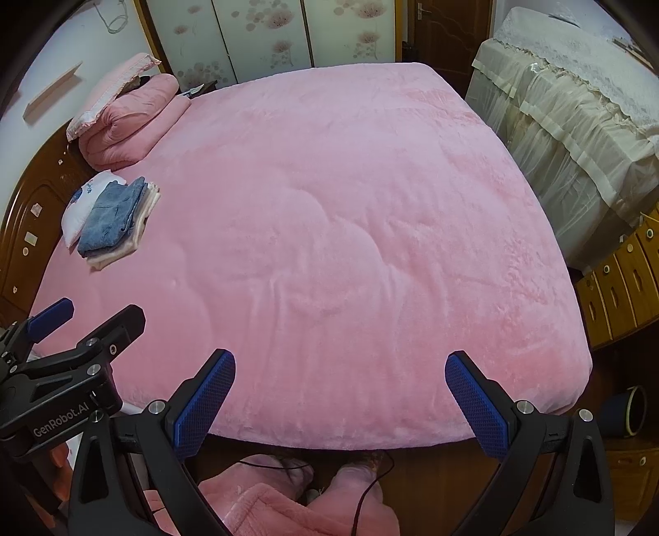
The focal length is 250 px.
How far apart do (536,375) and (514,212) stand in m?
0.458

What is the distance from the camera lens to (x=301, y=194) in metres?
0.660

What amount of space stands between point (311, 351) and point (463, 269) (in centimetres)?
37.9

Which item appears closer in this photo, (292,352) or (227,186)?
(292,352)

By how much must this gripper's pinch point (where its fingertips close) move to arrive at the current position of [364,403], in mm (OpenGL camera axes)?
(56, -204, -299)

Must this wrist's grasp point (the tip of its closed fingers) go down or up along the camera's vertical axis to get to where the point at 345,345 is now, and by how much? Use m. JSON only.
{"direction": "down", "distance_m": 0.100}

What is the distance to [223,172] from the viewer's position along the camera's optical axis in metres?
0.733

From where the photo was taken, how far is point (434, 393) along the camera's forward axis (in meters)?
0.420

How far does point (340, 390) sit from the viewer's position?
442 mm

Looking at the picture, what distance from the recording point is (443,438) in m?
0.387

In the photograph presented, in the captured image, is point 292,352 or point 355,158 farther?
point 355,158

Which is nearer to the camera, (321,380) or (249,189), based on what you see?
(321,380)

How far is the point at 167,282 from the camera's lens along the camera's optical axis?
57.9 cm

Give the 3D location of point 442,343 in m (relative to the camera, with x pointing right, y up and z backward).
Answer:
(0.218, -0.137, -0.464)

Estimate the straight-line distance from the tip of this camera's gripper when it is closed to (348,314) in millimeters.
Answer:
382

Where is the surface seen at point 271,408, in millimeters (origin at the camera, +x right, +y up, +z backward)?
(-121, -260, -436)

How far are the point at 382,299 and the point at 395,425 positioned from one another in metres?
0.257

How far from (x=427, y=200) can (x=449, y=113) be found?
22.44 inches

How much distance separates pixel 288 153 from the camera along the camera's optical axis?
744 millimetres

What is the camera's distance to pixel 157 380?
1.498 feet

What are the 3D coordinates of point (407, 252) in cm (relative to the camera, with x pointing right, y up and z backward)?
(16.7, 5.1, -55.9)

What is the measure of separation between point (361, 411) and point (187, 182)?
86.1 cm

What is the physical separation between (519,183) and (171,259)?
1.108 metres

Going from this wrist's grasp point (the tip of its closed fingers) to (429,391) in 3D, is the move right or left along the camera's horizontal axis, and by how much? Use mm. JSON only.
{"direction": "right", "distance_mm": 181}

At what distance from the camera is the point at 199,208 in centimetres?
68.1
